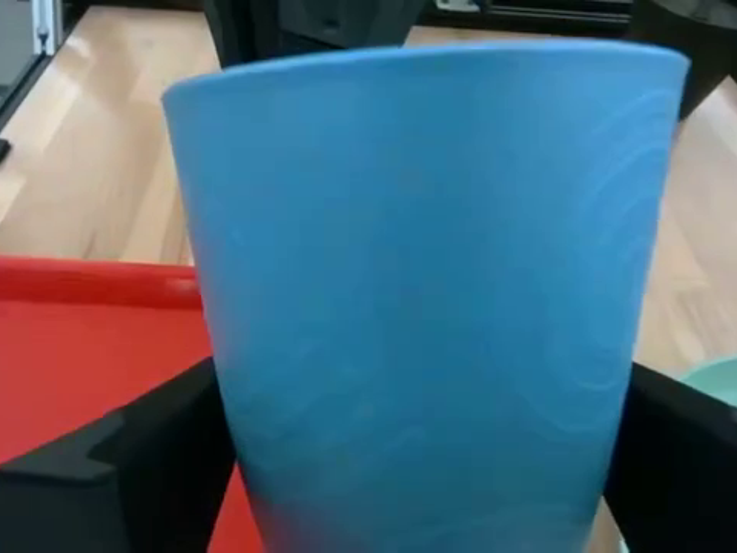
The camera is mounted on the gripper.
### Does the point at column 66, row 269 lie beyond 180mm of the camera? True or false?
True.

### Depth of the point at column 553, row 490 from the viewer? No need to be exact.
71mm.

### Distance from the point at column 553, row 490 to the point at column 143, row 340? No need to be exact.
273mm.

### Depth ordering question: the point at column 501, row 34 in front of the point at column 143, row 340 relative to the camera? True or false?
False.

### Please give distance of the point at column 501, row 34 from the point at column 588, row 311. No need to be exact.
573mm.

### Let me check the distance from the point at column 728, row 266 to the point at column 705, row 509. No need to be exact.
367mm.

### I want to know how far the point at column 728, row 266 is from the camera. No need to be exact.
363mm.

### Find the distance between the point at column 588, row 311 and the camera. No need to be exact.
63mm.

